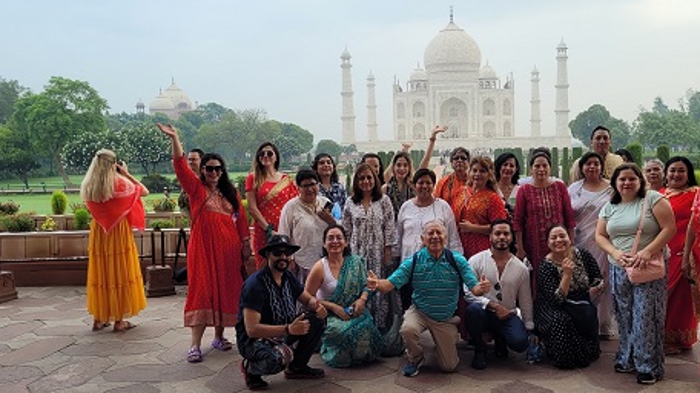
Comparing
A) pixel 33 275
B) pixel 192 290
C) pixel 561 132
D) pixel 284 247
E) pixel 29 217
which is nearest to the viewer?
pixel 284 247

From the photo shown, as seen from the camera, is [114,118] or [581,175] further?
[114,118]

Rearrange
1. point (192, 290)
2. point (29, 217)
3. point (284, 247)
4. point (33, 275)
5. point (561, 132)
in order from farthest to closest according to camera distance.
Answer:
point (561, 132) → point (29, 217) → point (33, 275) → point (192, 290) → point (284, 247)

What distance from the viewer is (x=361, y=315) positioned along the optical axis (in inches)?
144

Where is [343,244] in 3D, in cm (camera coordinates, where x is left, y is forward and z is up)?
(3, 361, -25)

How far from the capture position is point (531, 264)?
13.3ft

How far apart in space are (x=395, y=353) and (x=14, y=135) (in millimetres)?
30147

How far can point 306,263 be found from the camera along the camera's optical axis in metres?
3.92

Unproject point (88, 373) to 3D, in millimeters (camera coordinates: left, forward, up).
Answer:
(1362, 3747, -925)

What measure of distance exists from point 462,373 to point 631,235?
107cm

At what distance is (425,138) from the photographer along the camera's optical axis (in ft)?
157

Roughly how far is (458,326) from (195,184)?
64.8 inches

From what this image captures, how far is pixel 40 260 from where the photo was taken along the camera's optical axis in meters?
6.49

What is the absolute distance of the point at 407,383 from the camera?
3.39m

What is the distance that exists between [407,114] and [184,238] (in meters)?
45.6

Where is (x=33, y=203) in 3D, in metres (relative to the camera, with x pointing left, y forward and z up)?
(9.52, 21.91, -0.22)

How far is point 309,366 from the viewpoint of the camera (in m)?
3.74

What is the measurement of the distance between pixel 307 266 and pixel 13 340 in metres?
2.02

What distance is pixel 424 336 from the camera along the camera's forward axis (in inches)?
170

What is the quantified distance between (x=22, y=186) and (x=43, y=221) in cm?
2159

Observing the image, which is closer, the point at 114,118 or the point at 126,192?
the point at 126,192

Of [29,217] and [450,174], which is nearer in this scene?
[450,174]

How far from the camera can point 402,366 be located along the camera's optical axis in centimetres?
367
